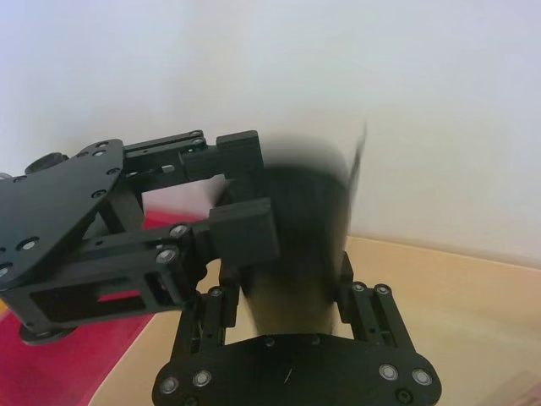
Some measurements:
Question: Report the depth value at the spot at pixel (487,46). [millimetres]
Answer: 179

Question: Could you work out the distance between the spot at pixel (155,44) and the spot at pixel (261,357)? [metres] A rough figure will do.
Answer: 0.28

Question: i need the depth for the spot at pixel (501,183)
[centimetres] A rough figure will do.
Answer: 22

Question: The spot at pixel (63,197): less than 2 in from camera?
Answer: no

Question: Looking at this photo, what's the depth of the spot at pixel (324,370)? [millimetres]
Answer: 102

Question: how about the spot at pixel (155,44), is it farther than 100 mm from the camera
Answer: yes

